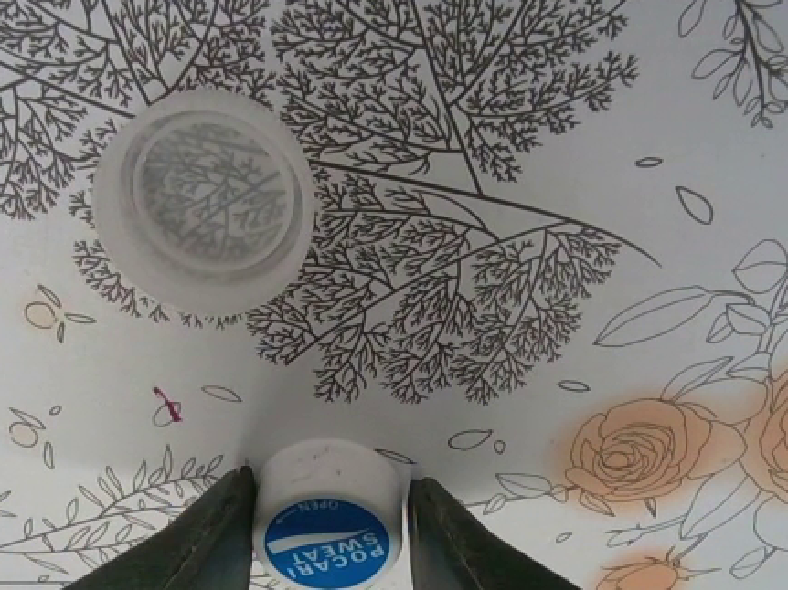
- In a straight line, how far is the white bottle cap at (328,532) from the fingertips (millimetres)? Answer in a sentence.
- The Euclidean distance from the gripper fingertips to the white bottle cap at (328,532) is 15 mm.
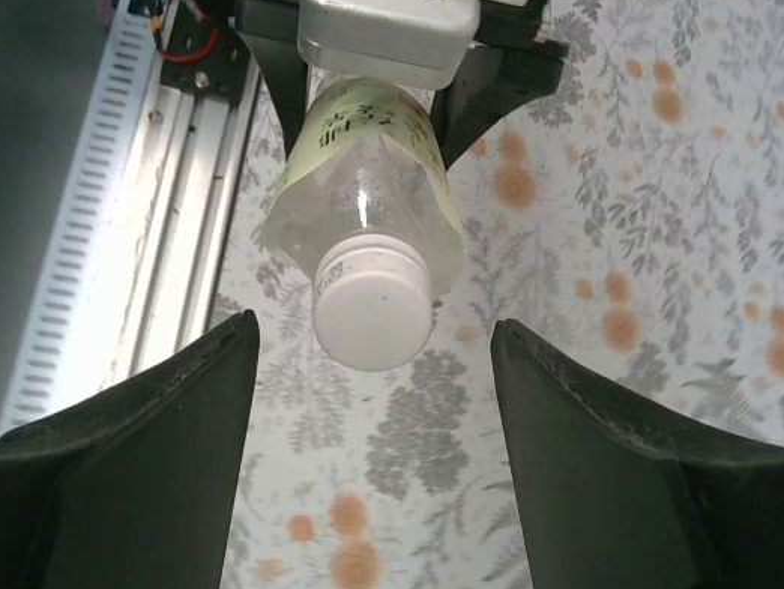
- In a straight line, how far is the white cap at (374,307) from the fingertips (millimetres)? Answer in a sentence.
- The Euclidean distance from the gripper fingertips to the white cap at (374,307) is 10 mm.
